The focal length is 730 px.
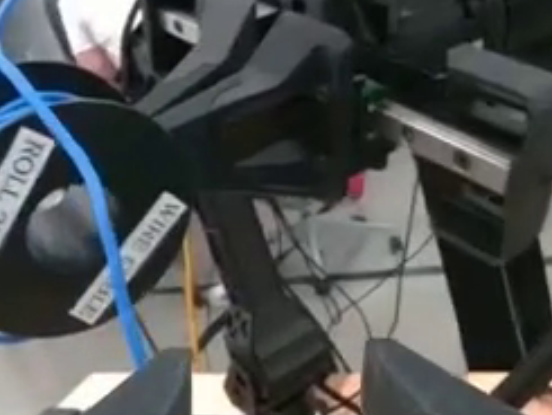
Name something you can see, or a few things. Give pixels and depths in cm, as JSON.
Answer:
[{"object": "small black spool", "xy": [48, 206], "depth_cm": 17.8}]

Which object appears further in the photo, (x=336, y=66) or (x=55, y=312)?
(x=336, y=66)

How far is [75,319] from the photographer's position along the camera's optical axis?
19.4 centimetres

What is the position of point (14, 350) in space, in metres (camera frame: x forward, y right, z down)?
(3.035, -1.126, 0.616)

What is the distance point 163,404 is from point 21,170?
4.26 inches

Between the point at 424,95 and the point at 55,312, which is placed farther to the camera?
the point at 424,95

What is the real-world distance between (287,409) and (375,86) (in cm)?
47.2

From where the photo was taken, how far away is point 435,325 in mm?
2189

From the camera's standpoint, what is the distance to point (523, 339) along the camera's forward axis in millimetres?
1038

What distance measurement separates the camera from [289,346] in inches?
24.88

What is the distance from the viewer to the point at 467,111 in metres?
0.226

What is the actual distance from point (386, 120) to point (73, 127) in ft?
0.344

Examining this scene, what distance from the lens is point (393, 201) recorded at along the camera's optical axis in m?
3.188

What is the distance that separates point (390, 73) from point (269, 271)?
400 millimetres

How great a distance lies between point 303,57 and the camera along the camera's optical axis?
0.239m

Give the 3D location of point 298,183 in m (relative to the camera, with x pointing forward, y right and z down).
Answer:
(0.245, 0.007, -0.007)

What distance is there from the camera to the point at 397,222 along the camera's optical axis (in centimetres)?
295.9
